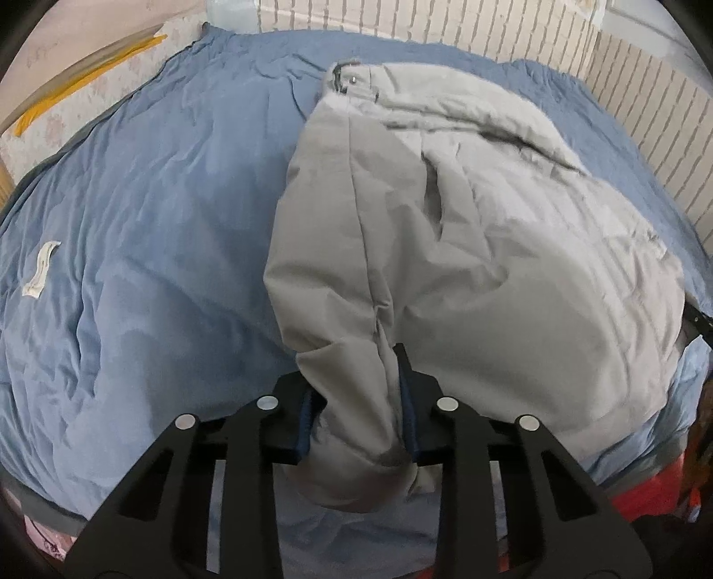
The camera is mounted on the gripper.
proximity winner pixel <339, 178> vs the blue bed cover at <156, 222>: pixel <339, 178>
